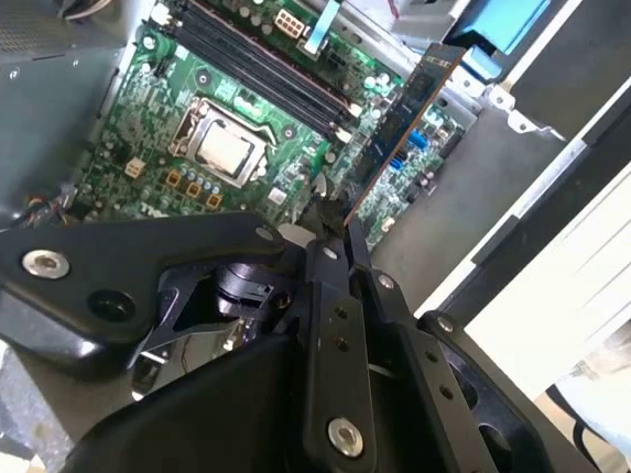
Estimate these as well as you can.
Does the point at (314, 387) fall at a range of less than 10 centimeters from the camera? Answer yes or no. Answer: Yes.
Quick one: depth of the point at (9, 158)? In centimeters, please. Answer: 24.3 centimeters.
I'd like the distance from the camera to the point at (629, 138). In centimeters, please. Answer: 19.5 centimeters.
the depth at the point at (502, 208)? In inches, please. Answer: 10.4 inches.
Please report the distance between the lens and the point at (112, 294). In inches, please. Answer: 2.8 inches.
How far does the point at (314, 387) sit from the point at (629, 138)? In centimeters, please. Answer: 20.2 centimeters.
